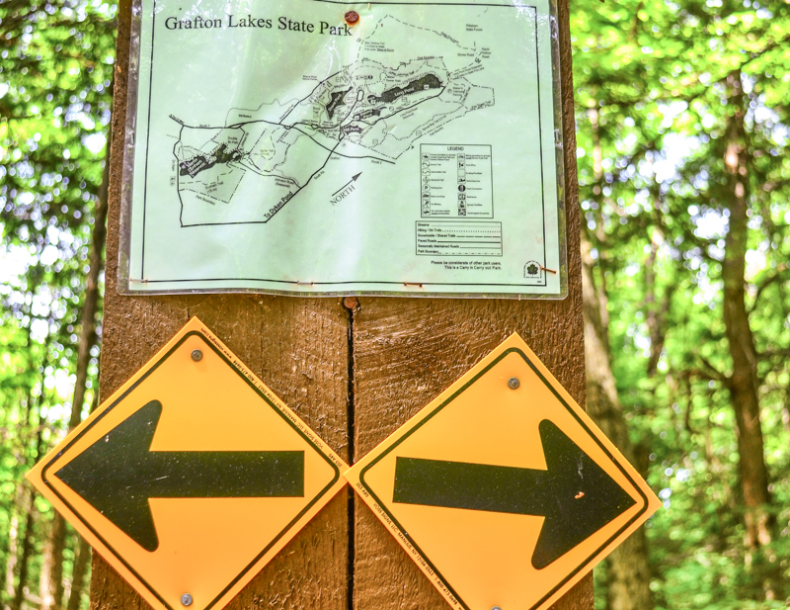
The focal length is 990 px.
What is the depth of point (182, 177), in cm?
69.4
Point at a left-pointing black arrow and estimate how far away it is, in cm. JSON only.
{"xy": [170, 474], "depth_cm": 66.4}
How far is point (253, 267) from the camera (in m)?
0.683
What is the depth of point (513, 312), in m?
0.700
